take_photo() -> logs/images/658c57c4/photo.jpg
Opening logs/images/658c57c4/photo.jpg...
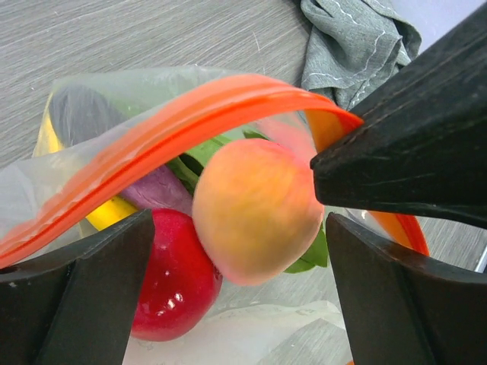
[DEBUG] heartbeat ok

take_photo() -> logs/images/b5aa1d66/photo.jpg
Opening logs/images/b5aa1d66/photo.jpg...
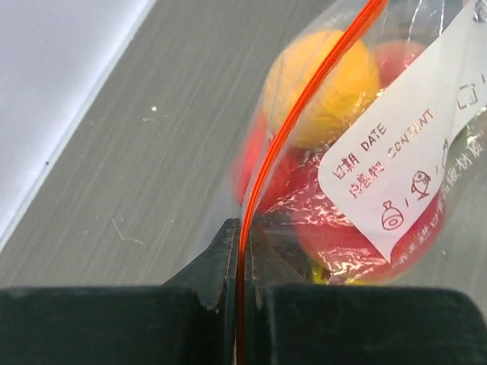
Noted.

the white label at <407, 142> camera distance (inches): 6
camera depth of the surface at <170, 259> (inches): 15
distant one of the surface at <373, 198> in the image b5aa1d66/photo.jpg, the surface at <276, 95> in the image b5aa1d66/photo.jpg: surface at <276, 95> in the image b5aa1d66/photo.jpg
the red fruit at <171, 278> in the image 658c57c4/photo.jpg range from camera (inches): 6
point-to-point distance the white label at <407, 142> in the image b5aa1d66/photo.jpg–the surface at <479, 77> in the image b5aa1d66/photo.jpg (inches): 2
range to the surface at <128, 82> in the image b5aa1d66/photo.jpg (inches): 20
